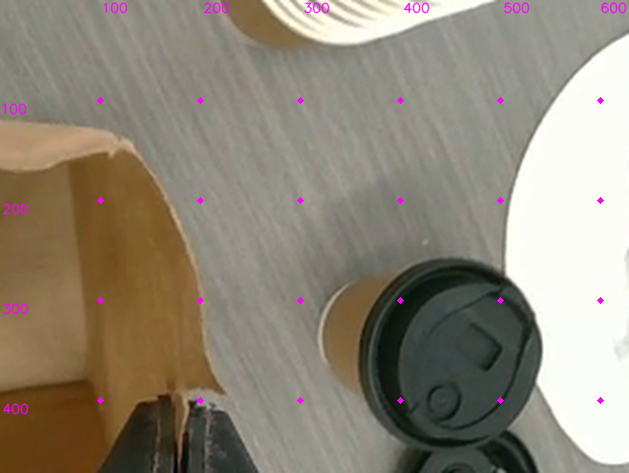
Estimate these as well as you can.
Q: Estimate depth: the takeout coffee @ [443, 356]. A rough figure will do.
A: around 39 centimeters
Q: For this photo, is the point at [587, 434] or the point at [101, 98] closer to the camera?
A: the point at [101, 98]
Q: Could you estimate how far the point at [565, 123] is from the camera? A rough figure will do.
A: around 52 centimeters
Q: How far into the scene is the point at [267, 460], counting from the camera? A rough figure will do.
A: around 47 centimeters
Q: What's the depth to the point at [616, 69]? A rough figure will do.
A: around 53 centimeters
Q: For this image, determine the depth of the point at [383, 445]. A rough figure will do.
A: around 49 centimeters
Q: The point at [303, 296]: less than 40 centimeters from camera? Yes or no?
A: no
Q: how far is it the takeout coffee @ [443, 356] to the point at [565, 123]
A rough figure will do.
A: around 20 centimeters
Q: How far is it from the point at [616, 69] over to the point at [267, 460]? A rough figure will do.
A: around 30 centimeters
